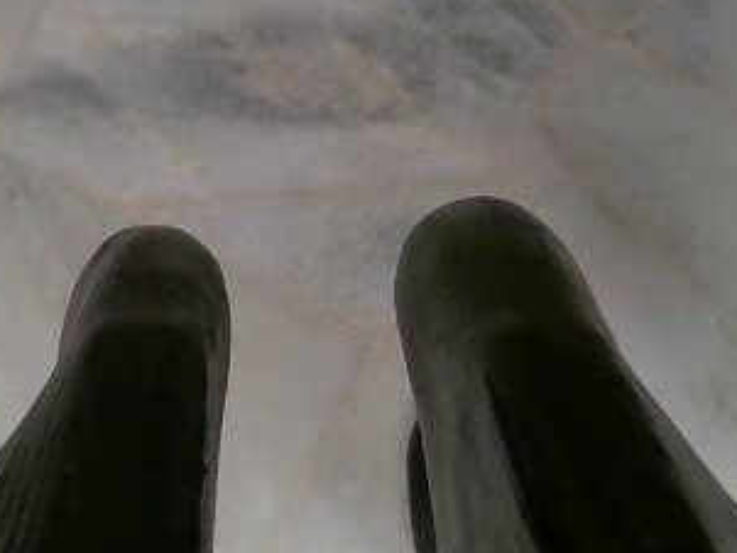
What's the depth to the surface at (319, 331)? Answer in millimeters. Reply in plain English.
The distance from the camera to the surface at (319, 331) comes out to 632 millimeters.
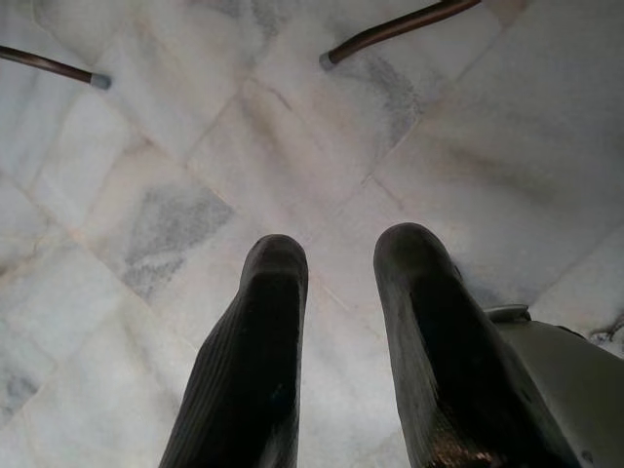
What's the depth to the surface at (199, 162)? Answer in millimeters. Reply in plain English.
The distance from the camera to the surface at (199, 162) comes out to 696 millimeters.
